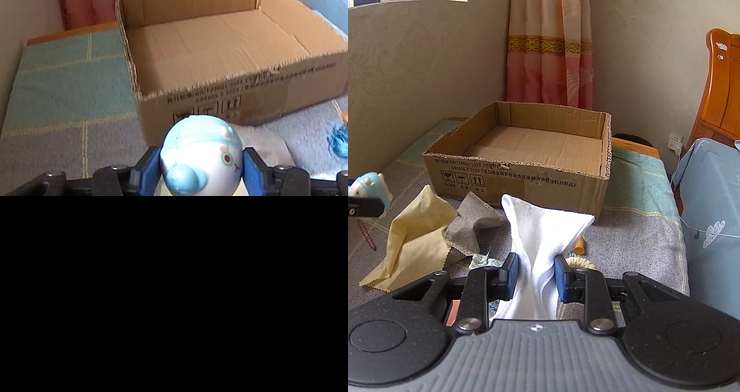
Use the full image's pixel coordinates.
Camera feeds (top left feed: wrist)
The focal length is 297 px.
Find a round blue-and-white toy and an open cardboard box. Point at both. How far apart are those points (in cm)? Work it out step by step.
Round blue-and-white toy: at (204, 164), depth: about 12.4 cm
Open cardboard box: at (245, 78), depth: about 27.1 cm
Offset across the image: about 5.5 cm
Depth offset = 27.1 - 12.4 = 14.7 cm
Distance = sqrt(offset across the image^2 + depth offset^2) = sqrt(5.5^2 + 14.7^2) = 15.7 cm
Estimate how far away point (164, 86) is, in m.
0.34
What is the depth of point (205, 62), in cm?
39.0
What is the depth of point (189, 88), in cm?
25.4
